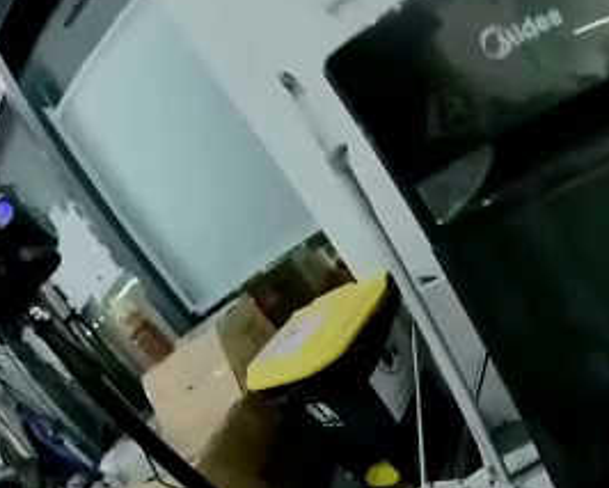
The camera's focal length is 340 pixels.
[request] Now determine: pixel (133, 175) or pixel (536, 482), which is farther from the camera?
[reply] Pixel (133, 175)
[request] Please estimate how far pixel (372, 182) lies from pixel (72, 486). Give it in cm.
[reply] 284 centimeters
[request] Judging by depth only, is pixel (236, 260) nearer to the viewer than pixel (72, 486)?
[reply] Yes
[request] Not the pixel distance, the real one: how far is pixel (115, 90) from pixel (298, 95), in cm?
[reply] 139 centimeters
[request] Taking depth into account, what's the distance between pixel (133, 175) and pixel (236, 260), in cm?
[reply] 61 centimeters
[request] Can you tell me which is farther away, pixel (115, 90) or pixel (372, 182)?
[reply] Pixel (115, 90)
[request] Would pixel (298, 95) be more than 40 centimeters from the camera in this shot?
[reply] Yes
